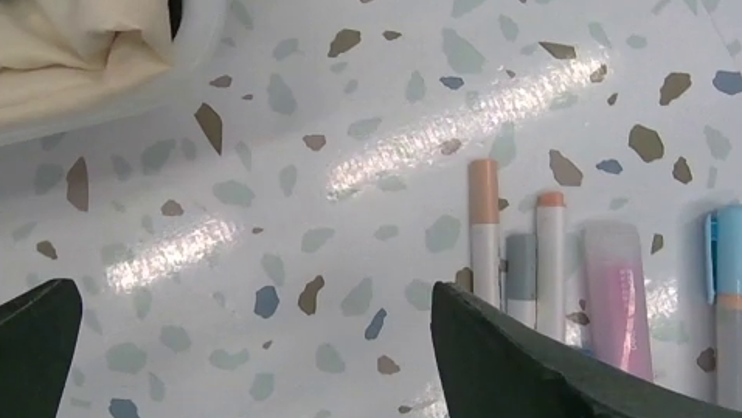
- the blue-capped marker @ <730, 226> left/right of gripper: right
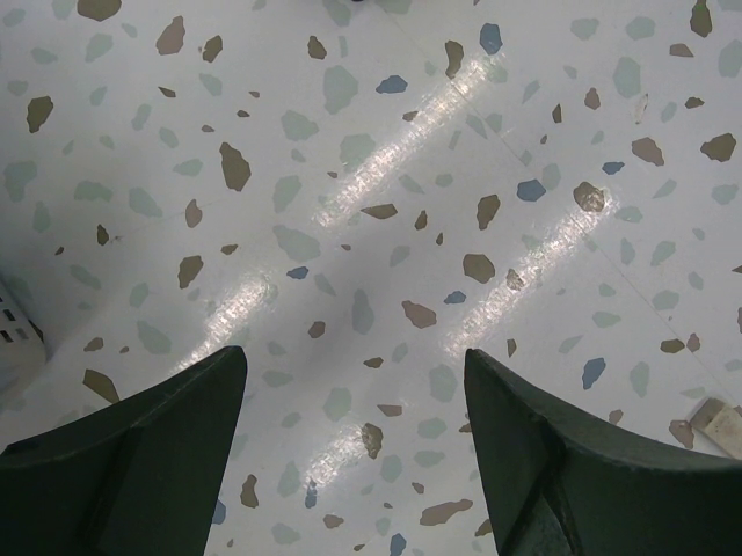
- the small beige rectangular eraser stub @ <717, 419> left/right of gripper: right
